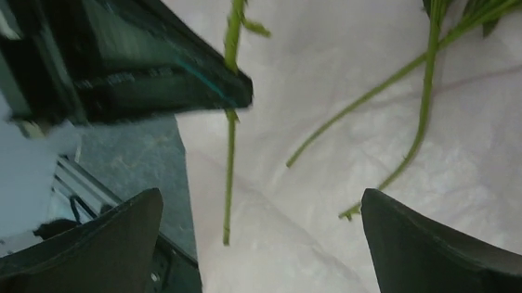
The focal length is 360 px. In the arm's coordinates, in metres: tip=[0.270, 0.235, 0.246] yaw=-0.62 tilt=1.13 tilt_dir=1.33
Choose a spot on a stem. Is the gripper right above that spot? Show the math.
Stem: pixel (237, 12)
Going straight down, the gripper lands at: (416, 195)
Gap right in the image ≈ -0.006 m
Gap up in the image ≈ 0.081 m
Image right, in the arm's axes = (cos(yaw), sin(yaw)) = (cos(-0.62), sin(-0.62)) = (0.814, -0.581)
Image up, in the arm's axes = (-sin(yaw), cos(yaw)) = (0.581, 0.814)
Move = gap right * image right + gap up * image up = -0.006 * (0.814, -0.581) + 0.081 * (0.581, 0.814) = (0.042, 0.069) m
Target = tip + move = (0.270, 0.235) + (0.042, 0.069) = (0.312, 0.304) m
Distance to move = sqrt(0.042^2 + 0.069^2) = 0.081 m
Lined up (within 0.02 m)? 0.081 >= 0.02, so no
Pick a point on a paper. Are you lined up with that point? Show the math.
Paper: pixel (291, 292)
Going straight down, the gripper lands at: (416, 195)
Gap right in the image ≈ -0.140 m
Gap up in the image ≈ -0.106 m
Image right, in the arm's axes = (cos(yaw), sin(yaw)) = (cos(-0.62), sin(-0.62)) = (0.814, -0.581)
Image up, in the arm's axes = (-sin(yaw), cos(yaw)) = (0.581, 0.814)
Move = gap right * image right + gap up * image up = -0.140 * (0.814, -0.581) + (-0.106) * (0.581, 0.814) = (-0.176, -0.005) m
Target = tip + move = (0.270, 0.235) + (-0.176, -0.005) = (0.094, 0.230) m
Distance to move = sqrt((-0.176)^2 + (-0.005)^2) = 0.176 m
Lined up (within 0.02 m)? 0.176 >= 0.02, so no
